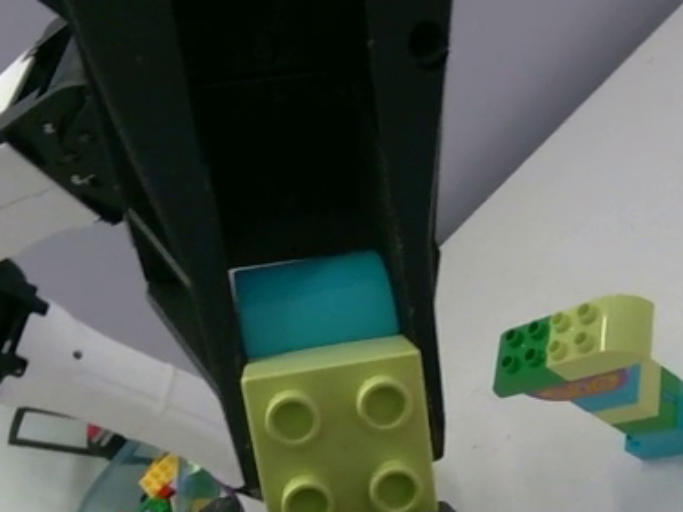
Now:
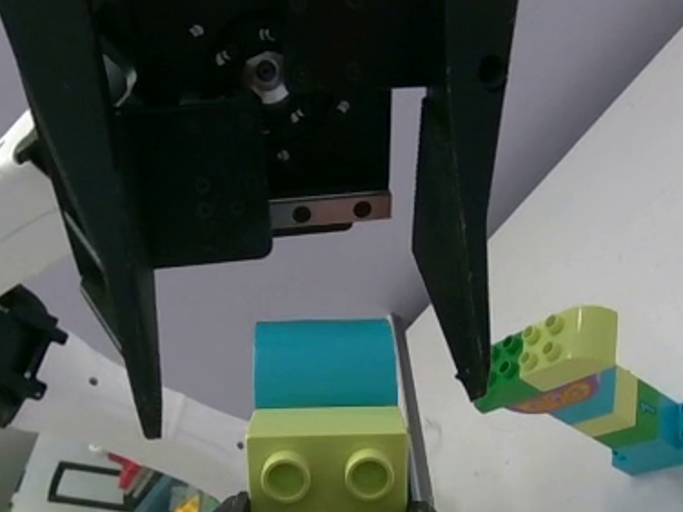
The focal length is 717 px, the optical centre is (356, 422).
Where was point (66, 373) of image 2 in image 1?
[48, 347]
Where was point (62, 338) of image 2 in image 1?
[43, 308]
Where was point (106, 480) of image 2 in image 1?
[70, 424]
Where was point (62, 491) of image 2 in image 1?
[23, 434]
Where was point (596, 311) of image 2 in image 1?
[632, 301]
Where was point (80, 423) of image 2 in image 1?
[68, 393]
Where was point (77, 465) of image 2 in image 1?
[38, 410]
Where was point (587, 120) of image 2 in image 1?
[597, 77]
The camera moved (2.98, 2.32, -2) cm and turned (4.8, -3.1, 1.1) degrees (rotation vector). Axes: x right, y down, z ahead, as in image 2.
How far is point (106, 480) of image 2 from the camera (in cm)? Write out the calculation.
Match in image 1: (70, 424)
Lens distortion: small
Corrected for the turn = (70, 424) rotated by (-4.8, 3.1, -1.1) degrees = (114, 489)
Disparity in y = 489 - 480 = 9 px, too small to triangulate
Estimated depth ≈ 239.4 cm
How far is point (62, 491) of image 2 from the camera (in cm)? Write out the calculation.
Match in image 1: (23, 434)
Lens distortion: small
Corrected for the turn = (23, 434) rotated by (-4.8, 3.1, -1.1) degrees = (68, 499)
Disparity in y = 499 - 491 = 8 px, too small to triangulate
Estimated depth ≈ 234.6 cm
